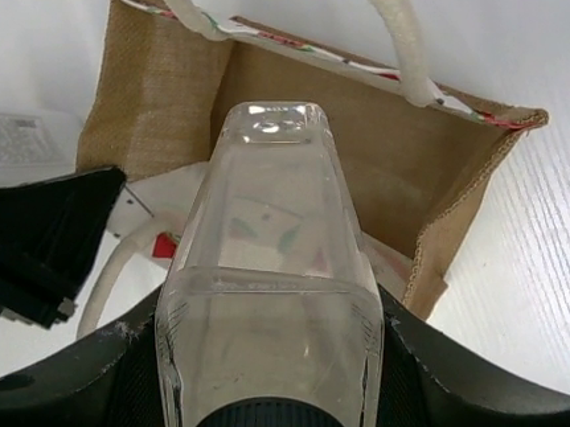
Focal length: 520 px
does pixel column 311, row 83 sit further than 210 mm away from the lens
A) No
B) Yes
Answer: B) Yes
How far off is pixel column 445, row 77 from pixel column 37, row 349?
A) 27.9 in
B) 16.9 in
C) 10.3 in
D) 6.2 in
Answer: B) 16.9 in
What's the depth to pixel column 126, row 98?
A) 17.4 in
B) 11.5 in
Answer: B) 11.5 in
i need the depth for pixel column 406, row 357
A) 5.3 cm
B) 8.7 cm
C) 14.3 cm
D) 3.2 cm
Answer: B) 8.7 cm
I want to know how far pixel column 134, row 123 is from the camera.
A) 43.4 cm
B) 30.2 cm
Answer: B) 30.2 cm
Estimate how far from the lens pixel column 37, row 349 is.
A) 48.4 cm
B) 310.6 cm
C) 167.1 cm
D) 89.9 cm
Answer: A) 48.4 cm
